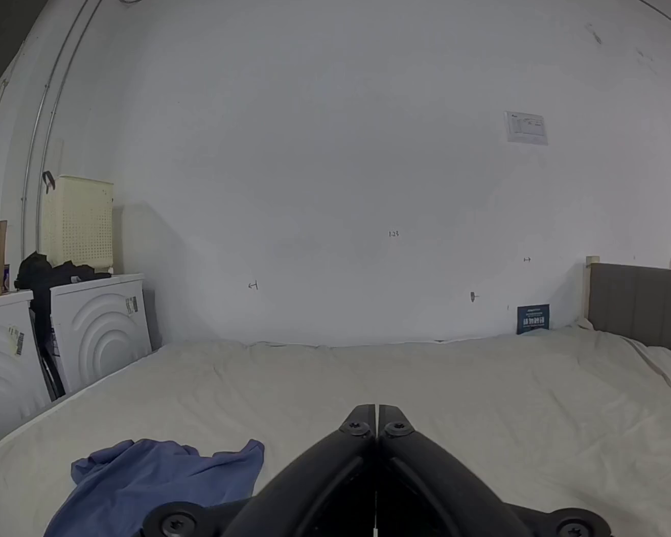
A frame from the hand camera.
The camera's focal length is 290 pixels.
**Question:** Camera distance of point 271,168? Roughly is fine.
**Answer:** The camera is 126 cm from point 271,168.

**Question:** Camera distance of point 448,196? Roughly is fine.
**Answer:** The camera is 115 cm from point 448,196.

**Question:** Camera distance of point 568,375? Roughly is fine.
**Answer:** The camera is 61 cm from point 568,375.

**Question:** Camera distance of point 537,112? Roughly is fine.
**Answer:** The camera is 105 cm from point 537,112.

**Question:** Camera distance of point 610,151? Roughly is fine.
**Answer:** The camera is 98 cm from point 610,151.

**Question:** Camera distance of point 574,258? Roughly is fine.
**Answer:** The camera is 106 cm from point 574,258.

